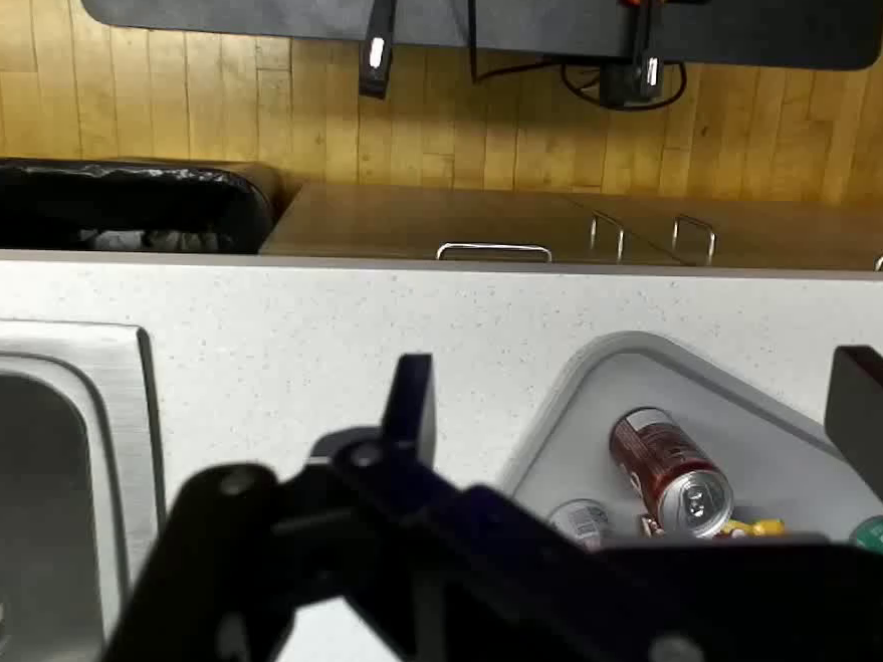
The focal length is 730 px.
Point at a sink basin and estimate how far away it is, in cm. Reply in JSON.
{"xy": [2, 494], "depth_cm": 61.8}
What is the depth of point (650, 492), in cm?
49.9
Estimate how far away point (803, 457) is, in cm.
62.2
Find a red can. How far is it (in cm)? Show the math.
Pixel: (672, 472)
Edges: (643, 498), (699, 448)
Size in pixels = √((699 − 643)² + (498 − 448)²) = 75 px
Actual size ≈ 5.2 cm
Distance from the camera = focal length × actual size / size in pixels = 730 × 5.2 / 75 = 50.6 cm
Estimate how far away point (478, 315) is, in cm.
54.5
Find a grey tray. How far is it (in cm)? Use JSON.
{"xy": [797, 484], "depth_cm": 62.8}
